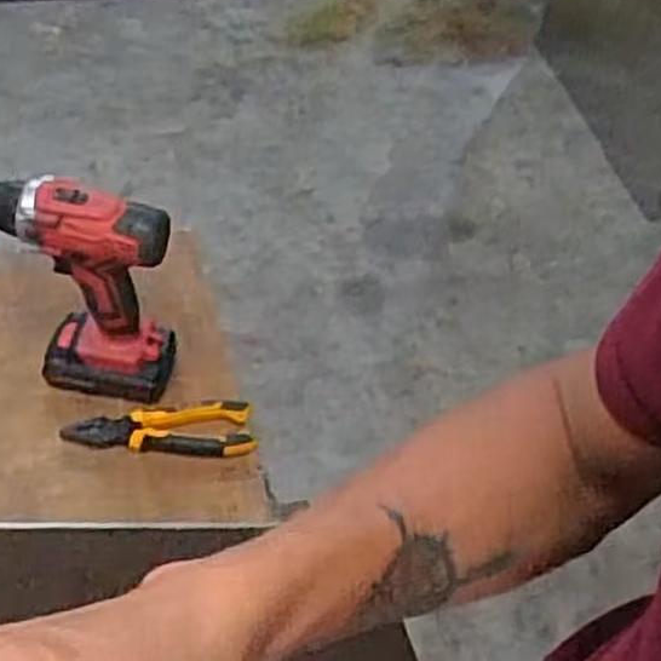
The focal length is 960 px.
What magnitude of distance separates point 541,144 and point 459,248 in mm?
520

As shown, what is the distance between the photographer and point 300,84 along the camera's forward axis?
276.7 cm

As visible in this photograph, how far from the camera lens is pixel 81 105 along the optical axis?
8.485ft

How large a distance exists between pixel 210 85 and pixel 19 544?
2.301 meters

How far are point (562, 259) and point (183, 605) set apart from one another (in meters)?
2.218

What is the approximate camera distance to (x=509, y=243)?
2.437 m

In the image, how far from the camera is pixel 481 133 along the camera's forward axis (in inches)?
107.44

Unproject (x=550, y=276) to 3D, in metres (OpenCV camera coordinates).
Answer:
(0.534, -0.131, 2.353)

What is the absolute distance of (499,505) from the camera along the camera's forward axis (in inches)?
15.15

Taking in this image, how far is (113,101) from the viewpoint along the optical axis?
258.1 centimetres

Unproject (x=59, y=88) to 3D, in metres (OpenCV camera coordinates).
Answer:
(-0.746, -0.666, 2.637)

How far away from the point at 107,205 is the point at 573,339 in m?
1.683

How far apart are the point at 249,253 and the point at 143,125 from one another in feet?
1.847

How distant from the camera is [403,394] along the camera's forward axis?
2.027m

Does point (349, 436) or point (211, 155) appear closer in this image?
point (349, 436)

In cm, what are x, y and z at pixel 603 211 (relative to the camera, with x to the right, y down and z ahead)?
(73.1, -31.9, 259.6)

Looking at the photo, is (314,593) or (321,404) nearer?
(314,593)

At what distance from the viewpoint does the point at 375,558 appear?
0.343 meters

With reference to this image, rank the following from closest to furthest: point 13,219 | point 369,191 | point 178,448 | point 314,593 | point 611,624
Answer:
1. point 314,593
2. point 611,624
3. point 13,219
4. point 178,448
5. point 369,191

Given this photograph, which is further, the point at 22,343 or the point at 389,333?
the point at 389,333

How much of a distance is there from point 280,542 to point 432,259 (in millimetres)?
2048

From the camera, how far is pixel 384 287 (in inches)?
87.91

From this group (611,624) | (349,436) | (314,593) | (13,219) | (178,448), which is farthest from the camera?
(349,436)
